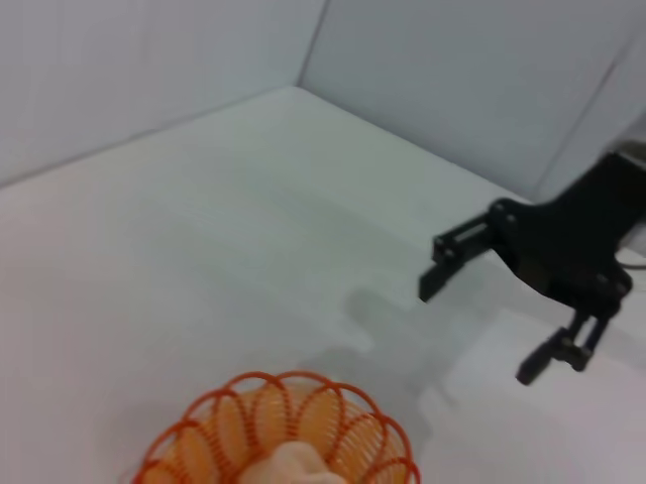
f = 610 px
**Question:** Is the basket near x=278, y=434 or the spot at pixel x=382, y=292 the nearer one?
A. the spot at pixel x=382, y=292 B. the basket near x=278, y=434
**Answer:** B

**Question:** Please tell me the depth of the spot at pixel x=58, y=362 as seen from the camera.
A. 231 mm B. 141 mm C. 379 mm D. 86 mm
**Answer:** C

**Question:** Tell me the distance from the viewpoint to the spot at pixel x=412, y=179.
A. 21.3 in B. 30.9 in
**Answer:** B

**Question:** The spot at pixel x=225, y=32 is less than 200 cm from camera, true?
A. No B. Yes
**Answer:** B

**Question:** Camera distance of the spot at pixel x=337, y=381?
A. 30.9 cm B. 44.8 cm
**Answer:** B

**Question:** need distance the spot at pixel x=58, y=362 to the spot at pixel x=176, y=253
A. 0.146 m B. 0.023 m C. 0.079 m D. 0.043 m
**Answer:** A

